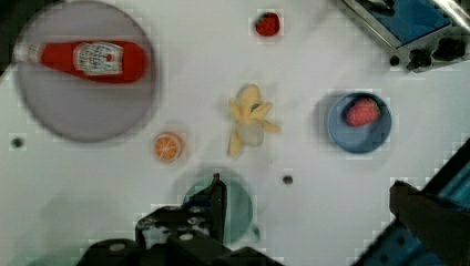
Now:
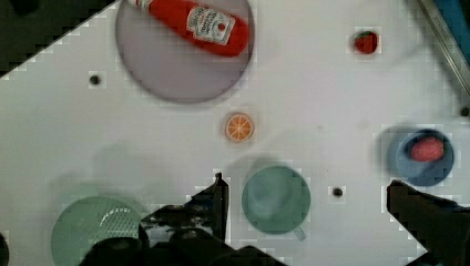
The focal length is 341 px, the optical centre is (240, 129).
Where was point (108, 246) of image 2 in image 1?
on the gripper
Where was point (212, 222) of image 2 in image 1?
on the gripper
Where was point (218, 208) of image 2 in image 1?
on the gripper
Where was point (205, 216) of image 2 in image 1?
on the gripper
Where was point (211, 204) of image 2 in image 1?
on the gripper
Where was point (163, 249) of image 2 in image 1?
on the gripper
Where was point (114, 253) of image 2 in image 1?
on the gripper
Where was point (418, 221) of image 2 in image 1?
on the gripper
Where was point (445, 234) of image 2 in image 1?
on the gripper
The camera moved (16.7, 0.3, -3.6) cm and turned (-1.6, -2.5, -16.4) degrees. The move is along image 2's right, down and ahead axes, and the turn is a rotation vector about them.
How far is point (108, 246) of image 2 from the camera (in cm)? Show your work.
In image 1: it moves with the camera, so can't triangulate
Depth by eye ≈ 9.7 cm
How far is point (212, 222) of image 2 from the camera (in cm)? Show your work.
In image 1: it moves with the camera, so can't triangulate
Depth by eye ≈ 11.3 cm
